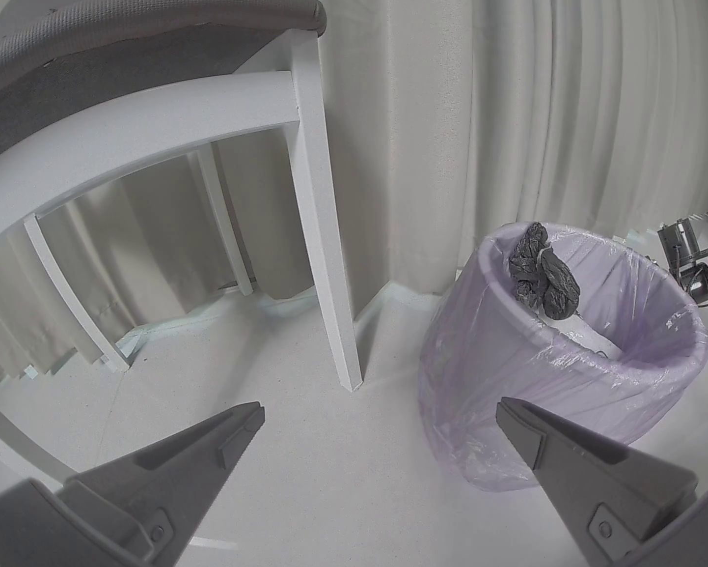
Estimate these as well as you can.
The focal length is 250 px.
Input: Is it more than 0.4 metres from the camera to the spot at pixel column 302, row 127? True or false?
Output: False
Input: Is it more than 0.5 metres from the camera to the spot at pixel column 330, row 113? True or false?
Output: False
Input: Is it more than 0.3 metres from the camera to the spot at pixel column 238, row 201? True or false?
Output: True
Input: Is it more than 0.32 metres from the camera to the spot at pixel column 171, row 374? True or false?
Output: True
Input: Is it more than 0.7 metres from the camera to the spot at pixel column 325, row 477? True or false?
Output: False
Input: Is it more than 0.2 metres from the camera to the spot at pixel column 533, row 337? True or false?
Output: False
